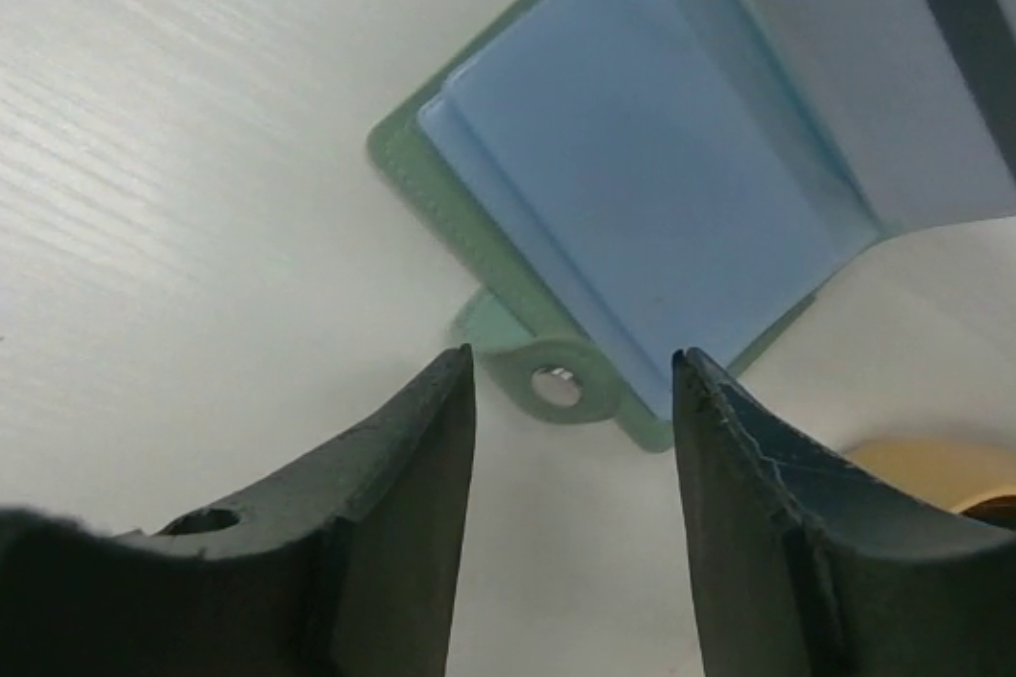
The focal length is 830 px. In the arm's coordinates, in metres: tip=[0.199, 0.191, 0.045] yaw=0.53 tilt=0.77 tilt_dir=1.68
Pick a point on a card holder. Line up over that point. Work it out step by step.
Card holder: at (671, 146)
Going straight down, the gripper lands at: (510, 314)
Error right in the image ~ 0.036 m
Error up in the image ~ 0.036 m
Image right, in the arm's axes = (cos(yaw), sin(yaw)) = (cos(0.53), sin(0.53)) = (0.863, 0.506)
Image up, in the arm's axes = (-sin(yaw), cos(yaw)) = (-0.506, 0.863)
Move = error right * image right + error up * image up = 0.036 * (0.863, 0.506) + 0.036 * (-0.506, 0.863) = (0.013, 0.049) m
New position = tip + move = (0.199, 0.191) + (0.013, 0.049) = (0.212, 0.240) m
Length of the move = sqrt(0.013**2 + 0.049**2) = 0.051 m
Lined up to begin with (within 0.02 m)? 0.051 >= 0.02, so no
